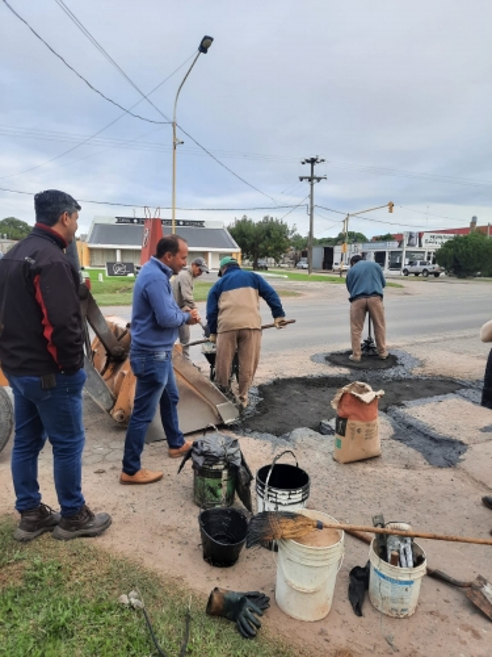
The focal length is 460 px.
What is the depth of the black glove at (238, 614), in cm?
233.6
